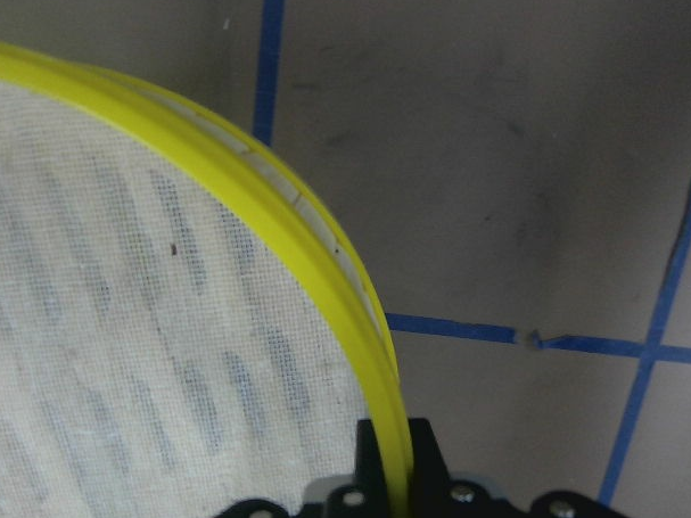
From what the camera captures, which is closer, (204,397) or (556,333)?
(204,397)

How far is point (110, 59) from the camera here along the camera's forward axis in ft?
0.851

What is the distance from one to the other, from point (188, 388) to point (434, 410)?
0.194 m

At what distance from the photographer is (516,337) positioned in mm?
305

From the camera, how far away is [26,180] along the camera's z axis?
0.140 m

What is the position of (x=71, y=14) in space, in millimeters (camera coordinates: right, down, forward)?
(-132, -118, 254)

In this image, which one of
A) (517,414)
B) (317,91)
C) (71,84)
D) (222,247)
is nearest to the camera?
(71,84)

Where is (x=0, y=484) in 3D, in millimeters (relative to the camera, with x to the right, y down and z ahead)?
(-107, 70, 165)

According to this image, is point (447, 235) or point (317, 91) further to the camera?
point (447, 235)

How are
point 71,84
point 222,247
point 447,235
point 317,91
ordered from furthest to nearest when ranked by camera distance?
point 447,235, point 317,91, point 222,247, point 71,84

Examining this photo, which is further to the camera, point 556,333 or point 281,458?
point 556,333

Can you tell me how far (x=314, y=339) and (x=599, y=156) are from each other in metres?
0.208

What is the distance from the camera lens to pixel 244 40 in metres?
0.258

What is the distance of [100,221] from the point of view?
0.475 feet

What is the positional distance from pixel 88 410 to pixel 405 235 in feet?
0.584

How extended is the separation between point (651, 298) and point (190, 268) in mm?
270

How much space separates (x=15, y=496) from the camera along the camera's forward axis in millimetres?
167

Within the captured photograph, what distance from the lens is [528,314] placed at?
30.2cm

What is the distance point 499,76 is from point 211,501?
0.231m

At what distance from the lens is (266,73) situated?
26.3cm

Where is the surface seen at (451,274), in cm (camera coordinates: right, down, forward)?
(5.9, 0.9, 29.4)

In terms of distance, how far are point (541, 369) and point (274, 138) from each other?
0.204 m

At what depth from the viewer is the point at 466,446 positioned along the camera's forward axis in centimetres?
32.5
